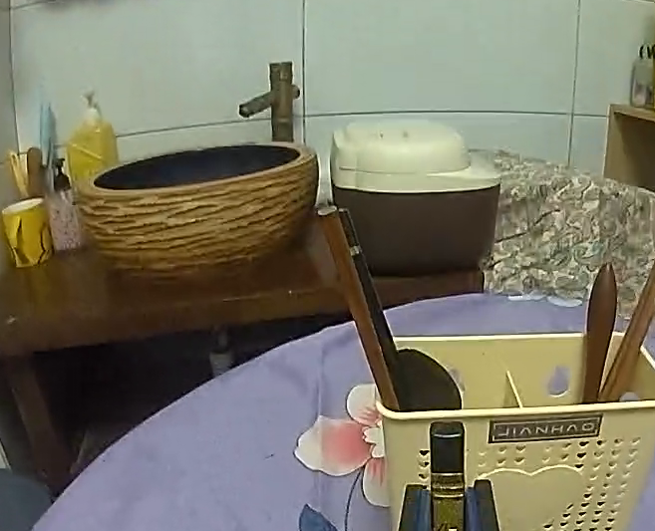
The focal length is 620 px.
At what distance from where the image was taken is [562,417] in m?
0.25

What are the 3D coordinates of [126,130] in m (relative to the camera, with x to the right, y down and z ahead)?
(-0.404, -0.272, 1.150)

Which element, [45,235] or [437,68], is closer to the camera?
[45,235]

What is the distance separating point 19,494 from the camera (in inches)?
31.79

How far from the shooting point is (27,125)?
43.68 inches

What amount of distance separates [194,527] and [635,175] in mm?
1296

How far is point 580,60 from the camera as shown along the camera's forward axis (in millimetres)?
1230

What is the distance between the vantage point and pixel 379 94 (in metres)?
1.20

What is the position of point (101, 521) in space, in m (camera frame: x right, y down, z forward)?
(-0.174, 0.179, 0.401)

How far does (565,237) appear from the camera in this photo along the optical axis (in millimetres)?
838

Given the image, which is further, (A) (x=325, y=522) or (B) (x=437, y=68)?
(B) (x=437, y=68)

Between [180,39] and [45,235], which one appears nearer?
[45,235]

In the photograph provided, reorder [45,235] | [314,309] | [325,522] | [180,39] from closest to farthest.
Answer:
[325,522], [314,309], [45,235], [180,39]

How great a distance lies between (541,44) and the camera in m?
1.21

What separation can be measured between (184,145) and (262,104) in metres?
0.21

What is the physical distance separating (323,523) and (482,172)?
547 millimetres

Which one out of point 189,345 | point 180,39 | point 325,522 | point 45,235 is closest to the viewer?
point 325,522

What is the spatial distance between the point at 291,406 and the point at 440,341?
24.3 centimetres

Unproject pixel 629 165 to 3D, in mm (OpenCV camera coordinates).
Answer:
(697, -253, 1304)

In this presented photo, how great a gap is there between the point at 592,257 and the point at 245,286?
49.4 centimetres

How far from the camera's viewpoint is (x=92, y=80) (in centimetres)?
110.7

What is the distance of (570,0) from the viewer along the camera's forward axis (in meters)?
1.18

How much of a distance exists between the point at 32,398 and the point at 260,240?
415mm
